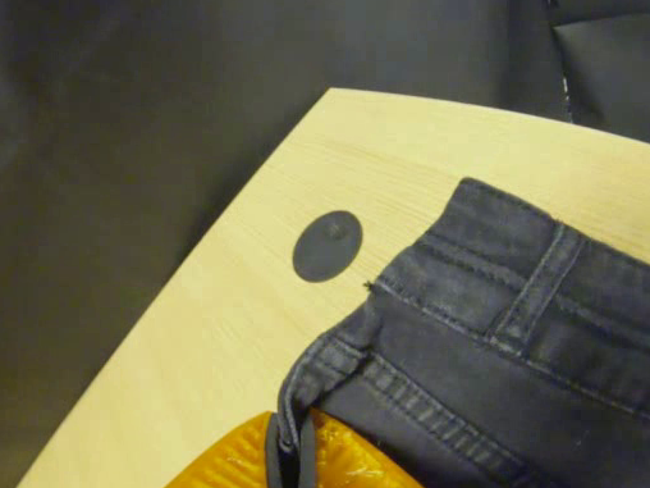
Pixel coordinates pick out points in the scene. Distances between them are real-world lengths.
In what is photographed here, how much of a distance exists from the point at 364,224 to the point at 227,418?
0.539 ft

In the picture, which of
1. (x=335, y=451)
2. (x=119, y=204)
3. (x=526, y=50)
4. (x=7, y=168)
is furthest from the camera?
(x=526, y=50)

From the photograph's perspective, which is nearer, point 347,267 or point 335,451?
point 335,451

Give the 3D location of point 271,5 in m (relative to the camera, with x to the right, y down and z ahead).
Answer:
(-0.042, -0.244, 0.311)

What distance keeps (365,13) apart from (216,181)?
244mm

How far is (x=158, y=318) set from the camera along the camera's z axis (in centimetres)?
34.3

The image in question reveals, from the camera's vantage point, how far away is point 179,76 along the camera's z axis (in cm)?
29.4

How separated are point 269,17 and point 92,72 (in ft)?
0.546

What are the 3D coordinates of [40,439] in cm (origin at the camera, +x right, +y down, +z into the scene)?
(-31.9, 25.7, 33.3)

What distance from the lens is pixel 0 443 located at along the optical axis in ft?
0.978

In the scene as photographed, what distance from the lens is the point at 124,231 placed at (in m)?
0.319

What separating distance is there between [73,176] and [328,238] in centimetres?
20.3

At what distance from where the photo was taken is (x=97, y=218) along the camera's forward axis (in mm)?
297

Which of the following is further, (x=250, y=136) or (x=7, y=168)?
(x=250, y=136)

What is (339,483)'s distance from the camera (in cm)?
9.0

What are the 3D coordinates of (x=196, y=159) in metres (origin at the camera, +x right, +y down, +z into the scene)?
(-0.111, -0.084, 0.337)

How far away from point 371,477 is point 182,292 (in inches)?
11.23

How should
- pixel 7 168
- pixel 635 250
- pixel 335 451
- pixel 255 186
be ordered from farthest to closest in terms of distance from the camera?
1. pixel 255 186
2. pixel 7 168
3. pixel 635 250
4. pixel 335 451

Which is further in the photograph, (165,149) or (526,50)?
(526,50)

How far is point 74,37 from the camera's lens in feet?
0.734

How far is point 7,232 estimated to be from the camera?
0.810 ft

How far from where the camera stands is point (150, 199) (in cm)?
32.3

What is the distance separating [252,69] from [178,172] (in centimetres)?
12.4
